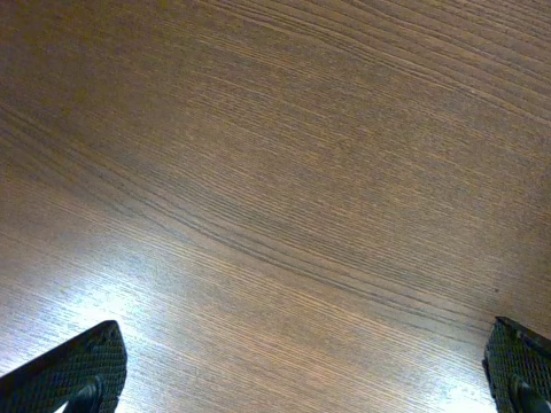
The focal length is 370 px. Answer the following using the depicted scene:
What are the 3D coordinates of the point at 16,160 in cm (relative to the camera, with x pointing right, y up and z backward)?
(-21.1, 3.8, -32.3)

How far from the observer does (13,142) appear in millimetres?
321

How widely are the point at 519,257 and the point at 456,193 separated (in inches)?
2.59

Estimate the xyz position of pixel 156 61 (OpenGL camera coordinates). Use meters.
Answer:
(-0.087, 0.107, -0.282)

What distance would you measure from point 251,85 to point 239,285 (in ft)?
0.504

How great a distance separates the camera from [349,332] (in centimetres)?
28.9

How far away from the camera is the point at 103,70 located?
29.3cm

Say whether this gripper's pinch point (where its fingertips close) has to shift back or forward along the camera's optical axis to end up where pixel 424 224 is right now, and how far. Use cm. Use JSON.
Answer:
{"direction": "forward", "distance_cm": 16.7}

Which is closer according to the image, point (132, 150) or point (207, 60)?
point (207, 60)

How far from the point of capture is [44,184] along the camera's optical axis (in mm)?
322

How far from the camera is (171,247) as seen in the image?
30.8 centimetres

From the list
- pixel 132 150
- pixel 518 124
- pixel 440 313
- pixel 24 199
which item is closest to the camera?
pixel 518 124

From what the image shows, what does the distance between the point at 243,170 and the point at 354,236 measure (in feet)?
0.316

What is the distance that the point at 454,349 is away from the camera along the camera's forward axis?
0.899 ft

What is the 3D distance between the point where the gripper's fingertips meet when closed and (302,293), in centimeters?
20.1

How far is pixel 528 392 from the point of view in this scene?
75mm

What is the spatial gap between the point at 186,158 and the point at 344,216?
0.420 feet

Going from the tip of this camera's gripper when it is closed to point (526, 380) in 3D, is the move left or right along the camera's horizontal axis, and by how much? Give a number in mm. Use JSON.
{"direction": "right", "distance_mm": 45}

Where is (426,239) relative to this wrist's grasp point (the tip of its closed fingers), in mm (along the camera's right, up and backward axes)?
(103, 10, -168)

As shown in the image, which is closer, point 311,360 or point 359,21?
point 359,21

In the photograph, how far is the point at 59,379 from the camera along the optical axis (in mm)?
74

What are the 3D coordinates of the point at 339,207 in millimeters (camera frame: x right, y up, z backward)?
(48, 0, -273)

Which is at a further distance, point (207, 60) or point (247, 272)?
point (247, 272)

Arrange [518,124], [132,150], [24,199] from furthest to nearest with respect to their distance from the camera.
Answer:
[24,199]
[132,150]
[518,124]

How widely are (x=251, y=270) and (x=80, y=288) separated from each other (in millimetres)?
154

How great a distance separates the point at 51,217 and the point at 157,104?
0.446 ft

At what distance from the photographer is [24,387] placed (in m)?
0.067
